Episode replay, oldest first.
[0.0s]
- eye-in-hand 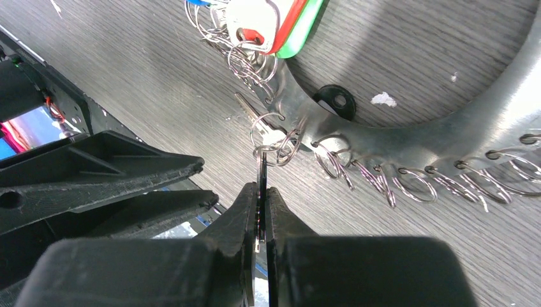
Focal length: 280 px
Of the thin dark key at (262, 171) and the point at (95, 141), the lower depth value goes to the thin dark key at (262, 171).
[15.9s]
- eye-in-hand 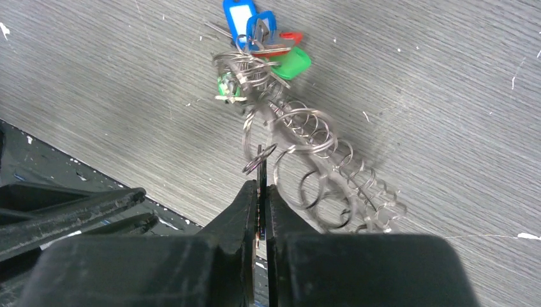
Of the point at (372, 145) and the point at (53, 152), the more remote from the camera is the point at (53, 152).
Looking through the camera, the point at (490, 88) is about 188 millimeters away.
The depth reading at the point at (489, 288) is 243 millimeters.
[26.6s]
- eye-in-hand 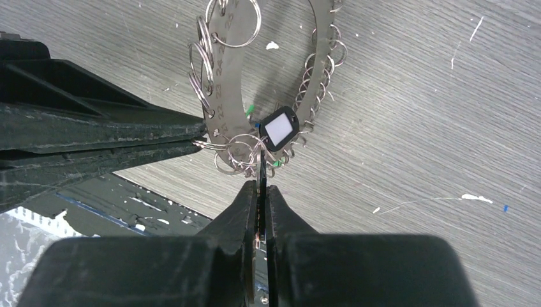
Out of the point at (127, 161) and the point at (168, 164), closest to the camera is the point at (127, 161).
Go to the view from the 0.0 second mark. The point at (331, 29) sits 116 millimeters from the camera.
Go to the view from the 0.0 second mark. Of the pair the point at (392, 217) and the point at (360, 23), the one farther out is the point at (392, 217).
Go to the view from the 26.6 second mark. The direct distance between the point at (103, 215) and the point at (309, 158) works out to 252 millimeters.
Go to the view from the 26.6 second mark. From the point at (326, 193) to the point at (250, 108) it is 111 millimeters.
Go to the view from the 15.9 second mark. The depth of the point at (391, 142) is 216 millimeters.
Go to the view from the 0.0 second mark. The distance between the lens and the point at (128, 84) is 242 millimeters.
